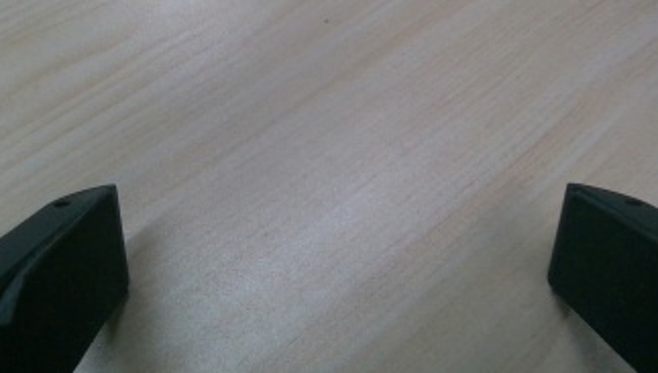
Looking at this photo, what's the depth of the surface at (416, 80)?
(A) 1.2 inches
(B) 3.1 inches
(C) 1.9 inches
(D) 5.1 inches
(D)

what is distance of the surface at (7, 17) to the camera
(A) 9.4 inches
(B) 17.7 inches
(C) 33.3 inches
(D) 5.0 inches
(D)

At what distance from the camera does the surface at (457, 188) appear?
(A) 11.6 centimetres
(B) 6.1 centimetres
(A)

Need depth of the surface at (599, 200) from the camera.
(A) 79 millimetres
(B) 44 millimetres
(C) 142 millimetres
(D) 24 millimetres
(A)

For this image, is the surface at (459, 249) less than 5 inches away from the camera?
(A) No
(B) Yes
(B)

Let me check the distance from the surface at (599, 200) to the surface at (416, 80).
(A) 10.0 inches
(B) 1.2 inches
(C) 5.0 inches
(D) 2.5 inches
(D)

